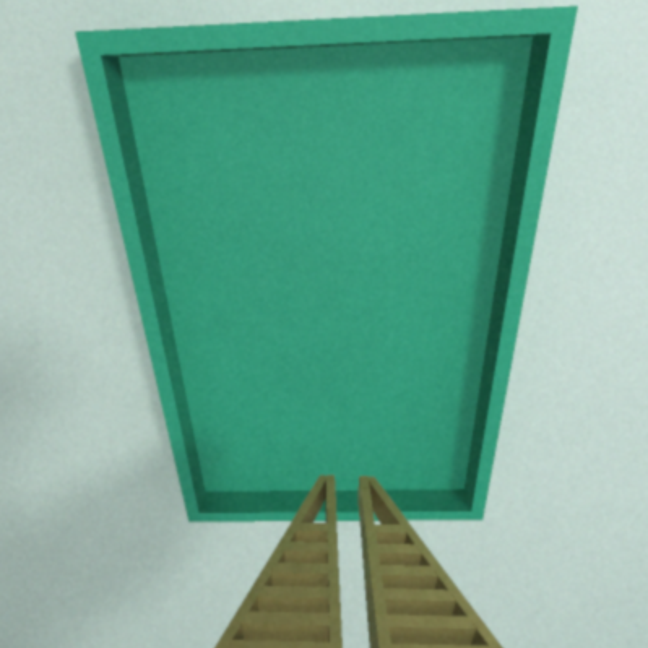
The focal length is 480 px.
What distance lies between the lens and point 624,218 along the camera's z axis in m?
0.216

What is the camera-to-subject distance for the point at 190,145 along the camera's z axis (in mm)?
200

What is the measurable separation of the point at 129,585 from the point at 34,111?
1.001ft

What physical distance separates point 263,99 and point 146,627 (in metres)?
0.375

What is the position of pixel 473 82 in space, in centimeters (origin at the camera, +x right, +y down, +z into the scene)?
(5.7, -9.2, 19.0)

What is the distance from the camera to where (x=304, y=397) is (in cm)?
25.5

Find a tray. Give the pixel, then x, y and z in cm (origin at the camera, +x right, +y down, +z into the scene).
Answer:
(332,244), at (0.3, -3.5, 21.8)

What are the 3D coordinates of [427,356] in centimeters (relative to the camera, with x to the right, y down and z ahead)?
(5.2, 1.7, 24.4)

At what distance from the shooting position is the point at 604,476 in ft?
0.927

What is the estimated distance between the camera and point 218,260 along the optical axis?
22.2 cm

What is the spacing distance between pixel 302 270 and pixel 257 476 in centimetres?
13.2

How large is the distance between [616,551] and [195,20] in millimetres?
375

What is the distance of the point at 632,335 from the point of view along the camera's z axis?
241 millimetres

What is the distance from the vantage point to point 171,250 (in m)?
0.220

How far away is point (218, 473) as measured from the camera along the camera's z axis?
0.918 feet
